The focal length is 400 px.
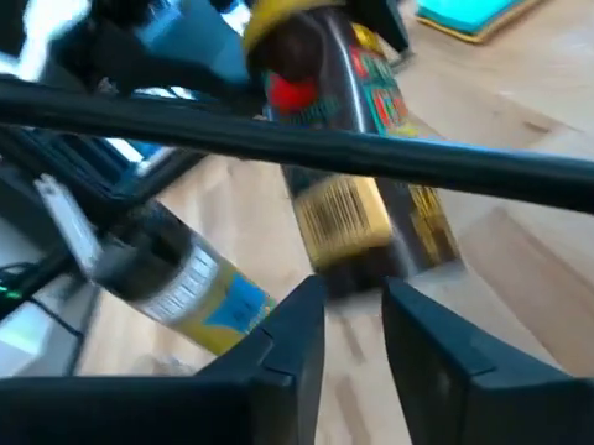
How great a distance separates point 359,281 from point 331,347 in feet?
0.351

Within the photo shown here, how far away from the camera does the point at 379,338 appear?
0.642 ft

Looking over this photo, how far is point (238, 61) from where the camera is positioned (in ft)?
0.537

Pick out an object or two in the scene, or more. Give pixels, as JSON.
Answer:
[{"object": "cable", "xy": [408, 167]}]

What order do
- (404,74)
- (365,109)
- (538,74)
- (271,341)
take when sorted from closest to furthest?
(271,341) < (365,109) < (538,74) < (404,74)

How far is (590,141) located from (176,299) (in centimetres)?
21.4

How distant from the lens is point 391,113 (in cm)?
12.5

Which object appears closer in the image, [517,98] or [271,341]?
[271,341]

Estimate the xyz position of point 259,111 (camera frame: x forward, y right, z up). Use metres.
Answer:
(0.169, -0.016, 0.046)

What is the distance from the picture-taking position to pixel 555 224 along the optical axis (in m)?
0.177

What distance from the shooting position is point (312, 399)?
0.079m

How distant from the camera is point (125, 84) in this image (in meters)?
0.156

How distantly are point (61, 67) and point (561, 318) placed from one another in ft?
0.709

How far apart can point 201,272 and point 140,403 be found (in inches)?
5.87

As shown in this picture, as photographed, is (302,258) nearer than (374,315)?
No

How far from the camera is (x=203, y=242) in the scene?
0.190 metres

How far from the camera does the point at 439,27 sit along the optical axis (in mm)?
366

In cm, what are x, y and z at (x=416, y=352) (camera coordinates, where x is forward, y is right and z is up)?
(7.7, 2.3, -2.5)
